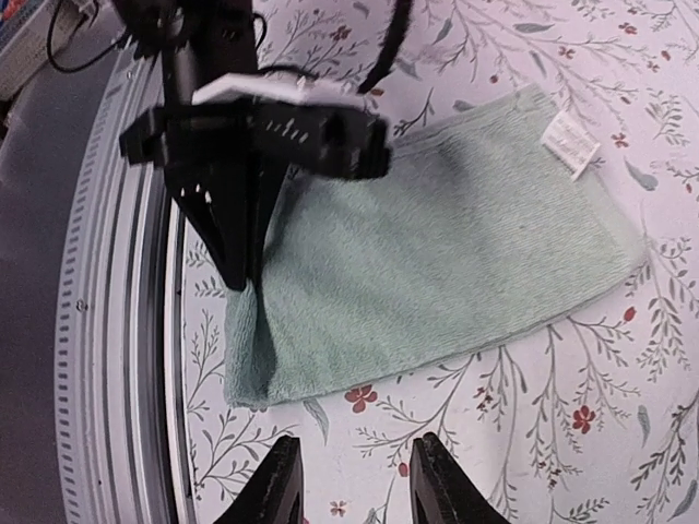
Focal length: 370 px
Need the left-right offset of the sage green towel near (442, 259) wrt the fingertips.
4.7 cm to the right
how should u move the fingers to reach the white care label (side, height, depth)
12.3 cm to the right, then 7.3 cm up, then 13.2 cm forward
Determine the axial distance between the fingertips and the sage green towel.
11.1 cm
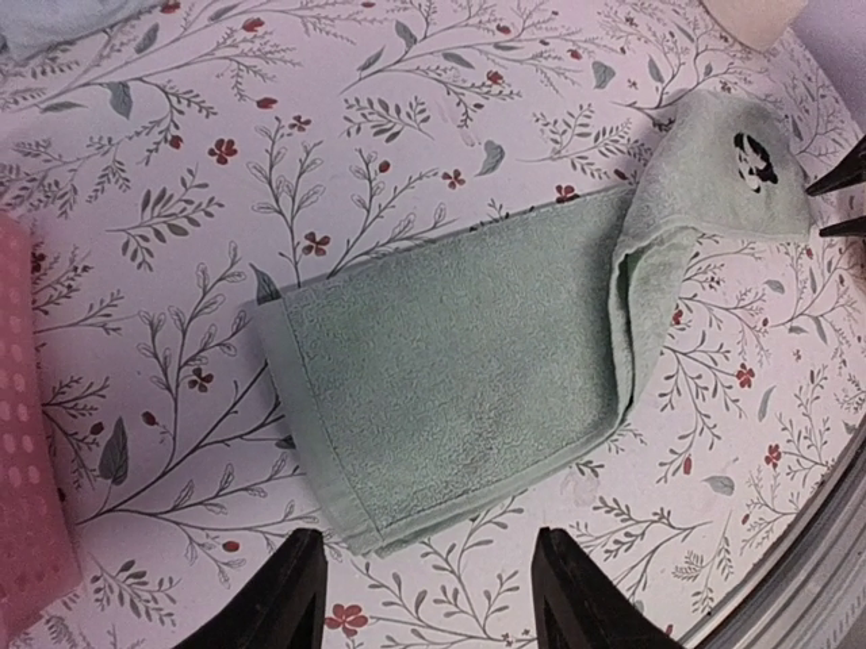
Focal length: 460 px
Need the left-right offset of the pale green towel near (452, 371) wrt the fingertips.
1.1 cm to the right
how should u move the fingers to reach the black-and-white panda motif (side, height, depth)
26.0 cm to the right, then 7.7 cm up, then 25.9 cm forward
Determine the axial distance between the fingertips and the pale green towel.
12.6 cm
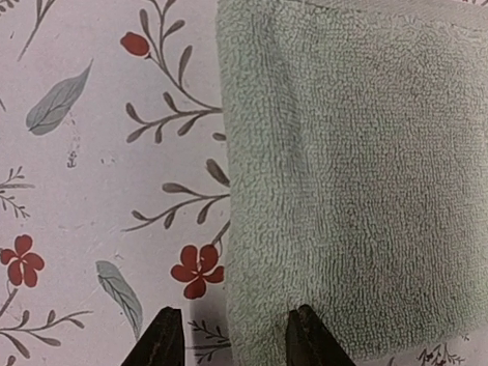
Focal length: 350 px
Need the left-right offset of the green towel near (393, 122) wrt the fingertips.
5.4 cm to the right
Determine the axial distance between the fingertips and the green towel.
4.2 cm
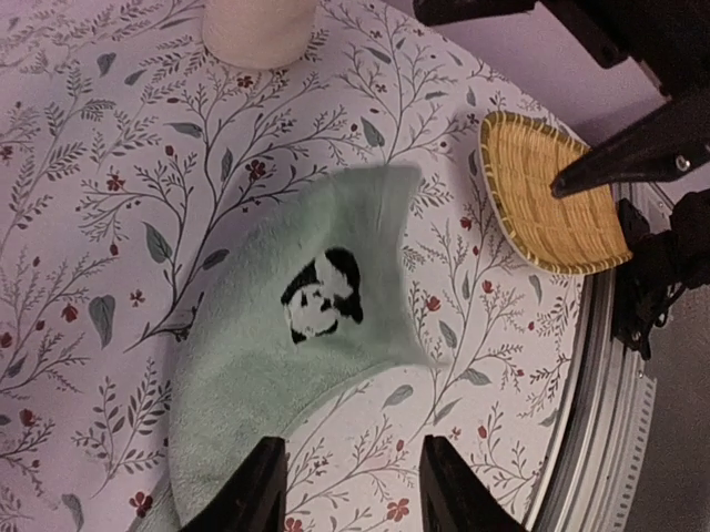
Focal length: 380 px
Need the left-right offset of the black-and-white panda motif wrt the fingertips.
2.0 cm to the left
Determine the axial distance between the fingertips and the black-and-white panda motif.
14.5 cm
